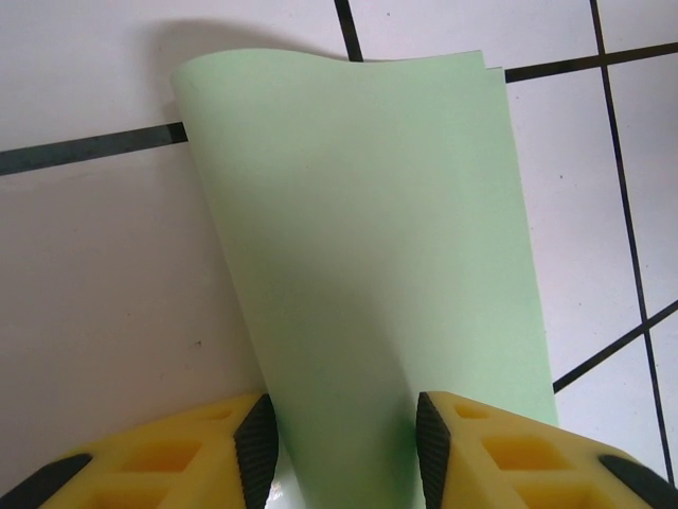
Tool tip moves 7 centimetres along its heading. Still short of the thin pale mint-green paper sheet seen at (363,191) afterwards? No
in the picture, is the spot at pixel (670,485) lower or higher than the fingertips Lower
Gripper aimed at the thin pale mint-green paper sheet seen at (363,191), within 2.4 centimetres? No
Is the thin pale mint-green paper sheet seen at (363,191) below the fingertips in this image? No
